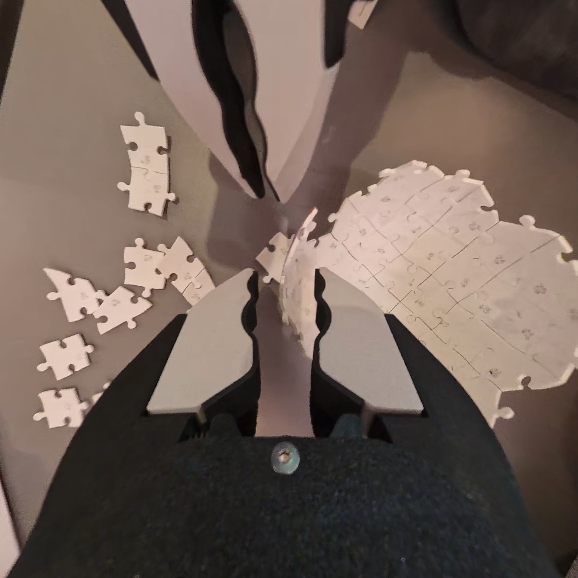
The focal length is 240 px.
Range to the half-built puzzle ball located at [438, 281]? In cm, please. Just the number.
16.0

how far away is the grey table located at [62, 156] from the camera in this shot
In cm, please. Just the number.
16.5

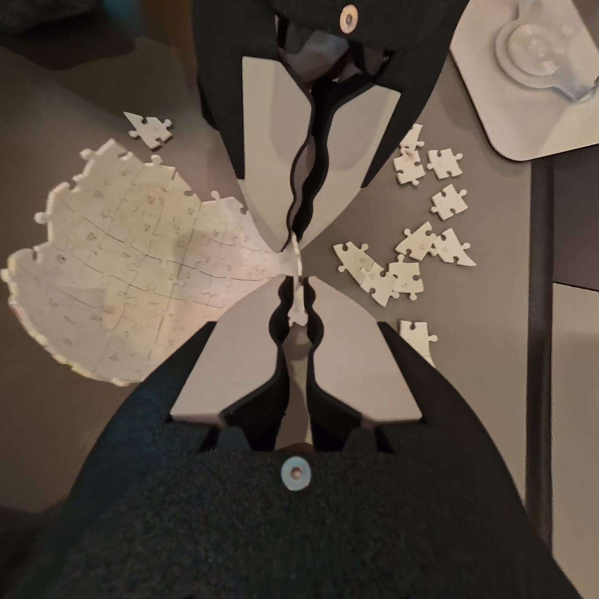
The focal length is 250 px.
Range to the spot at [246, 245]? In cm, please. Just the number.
19.2

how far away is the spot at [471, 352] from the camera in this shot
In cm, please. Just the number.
21.8

